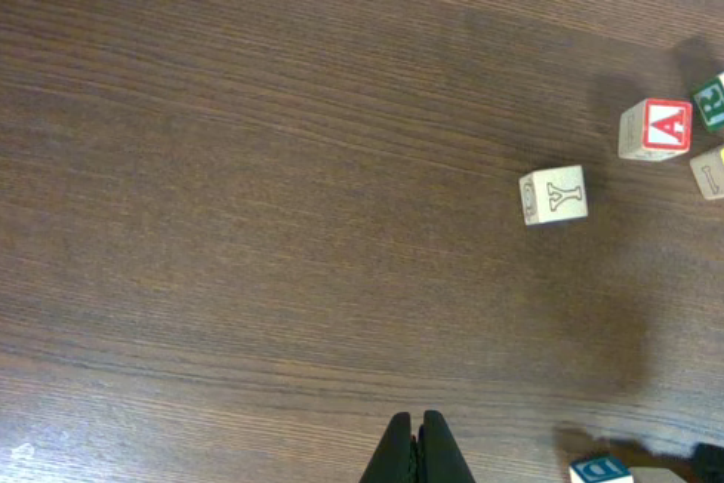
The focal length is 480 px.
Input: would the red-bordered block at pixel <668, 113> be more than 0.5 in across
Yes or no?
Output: Yes.
